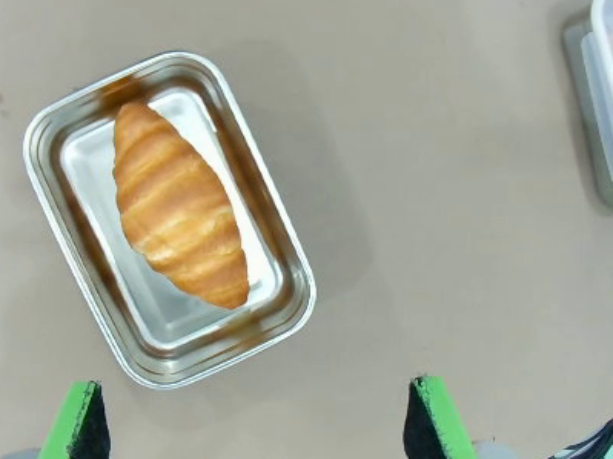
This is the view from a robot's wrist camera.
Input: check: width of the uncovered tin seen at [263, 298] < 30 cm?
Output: yes
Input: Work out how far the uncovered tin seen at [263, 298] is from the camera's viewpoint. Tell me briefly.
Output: Looks like 38.3 cm.
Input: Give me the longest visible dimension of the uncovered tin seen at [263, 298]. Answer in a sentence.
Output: I'd guess 20.3 cm.
